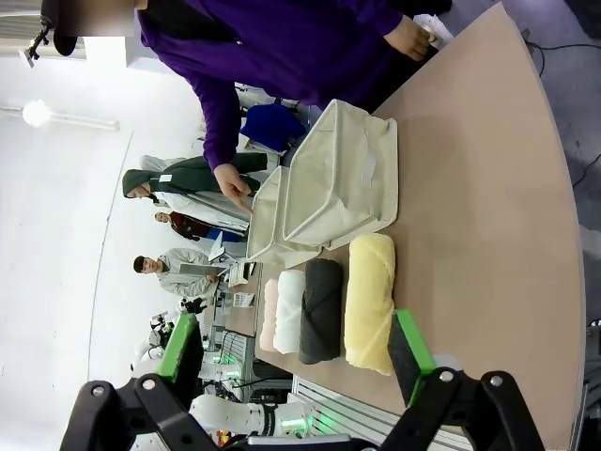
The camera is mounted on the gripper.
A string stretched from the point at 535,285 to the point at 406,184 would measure 1.0 ft.
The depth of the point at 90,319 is 14.8 ft.
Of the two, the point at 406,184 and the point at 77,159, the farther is the point at 77,159.
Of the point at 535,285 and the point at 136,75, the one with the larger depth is the point at 136,75.
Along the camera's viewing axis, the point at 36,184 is 15.4 ft out.
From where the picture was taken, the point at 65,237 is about 15.5 ft away.
